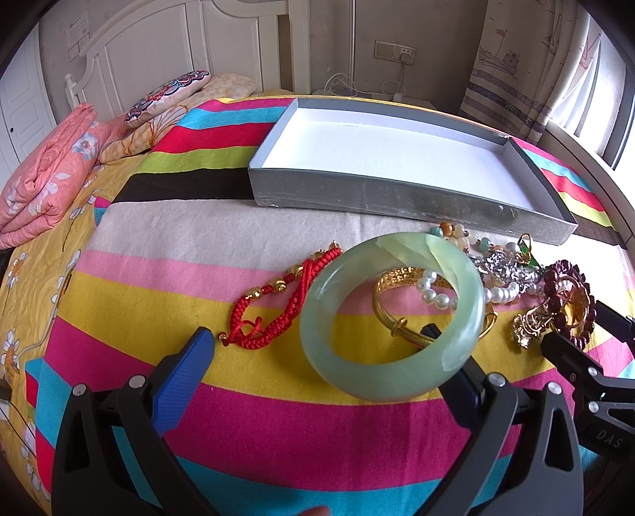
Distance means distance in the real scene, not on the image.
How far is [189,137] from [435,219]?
0.300m

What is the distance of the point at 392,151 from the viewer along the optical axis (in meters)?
0.216

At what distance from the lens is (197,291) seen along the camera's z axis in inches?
5.11

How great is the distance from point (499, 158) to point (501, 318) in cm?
24.2

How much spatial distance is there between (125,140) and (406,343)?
3.271 ft

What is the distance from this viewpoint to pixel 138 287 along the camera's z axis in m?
0.130

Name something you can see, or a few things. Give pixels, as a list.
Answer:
- folded pink quilt (44, 179)
- red cord bracelet (286, 296)
- pale green jade bangle (391, 314)

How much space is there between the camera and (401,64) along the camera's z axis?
0.717 m

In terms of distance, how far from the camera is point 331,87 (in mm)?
790

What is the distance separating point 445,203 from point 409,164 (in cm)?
8.0

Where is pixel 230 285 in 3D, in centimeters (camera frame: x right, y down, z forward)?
(-4.8, 1.4, 13.2)

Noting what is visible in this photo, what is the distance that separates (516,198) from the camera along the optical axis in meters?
0.185

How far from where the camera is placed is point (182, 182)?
19.6cm

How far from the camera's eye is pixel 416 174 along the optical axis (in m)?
0.194

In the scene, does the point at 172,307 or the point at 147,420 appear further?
the point at 172,307

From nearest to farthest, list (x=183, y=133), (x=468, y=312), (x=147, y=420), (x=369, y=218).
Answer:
(x=147, y=420), (x=468, y=312), (x=369, y=218), (x=183, y=133)

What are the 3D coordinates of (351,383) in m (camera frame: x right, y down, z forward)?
(0.011, 0.039, 0.072)

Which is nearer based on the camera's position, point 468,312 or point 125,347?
point 468,312
